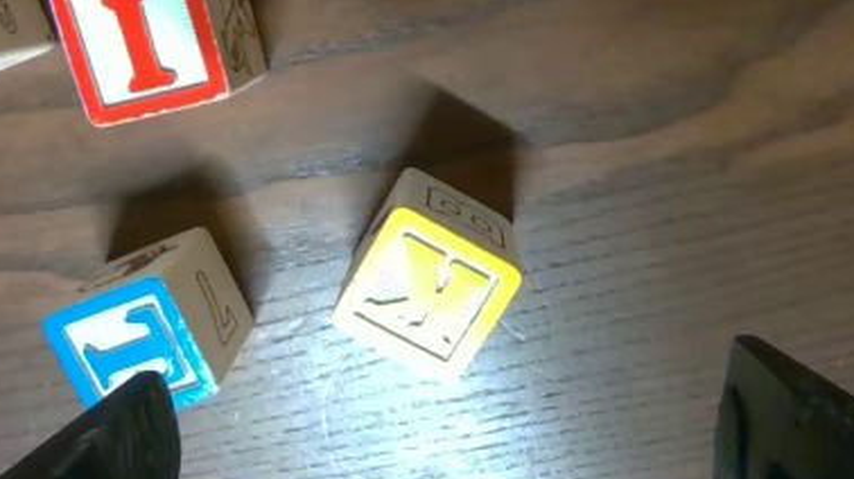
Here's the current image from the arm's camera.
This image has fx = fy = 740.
Where does the blue-bordered wooden cube @ (x=159, y=319) sit, left or right, with respect to the gripper?
Should be left.
how far is the blue-bordered wooden cube @ (x=159, y=319) in front of gripper along the direction its pointing
Estimated 54 mm.
Current distance from fingertips to the yellow block @ (x=430, y=288)?
The fingertips are 57 mm from the yellow block @ (x=430, y=288).
